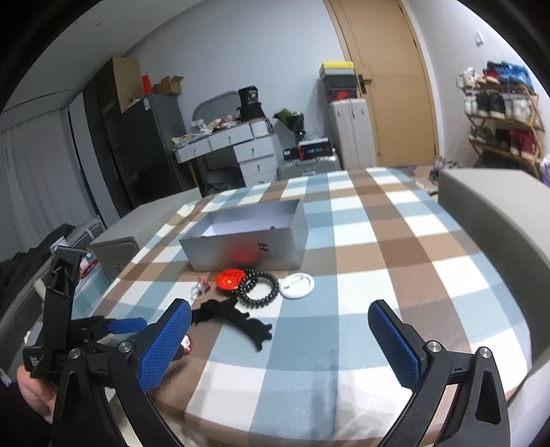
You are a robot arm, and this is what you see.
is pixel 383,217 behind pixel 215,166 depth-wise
Nope.
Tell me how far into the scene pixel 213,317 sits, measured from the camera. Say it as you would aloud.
Twenty-four centimetres.
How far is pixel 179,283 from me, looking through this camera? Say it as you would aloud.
Thirty-two centimetres.
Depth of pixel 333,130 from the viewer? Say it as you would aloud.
One hundred sixty-three centimetres.
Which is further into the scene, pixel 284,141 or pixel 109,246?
Pixel 284,141.
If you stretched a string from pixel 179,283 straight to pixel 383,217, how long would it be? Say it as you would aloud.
Thirty-seven centimetres.
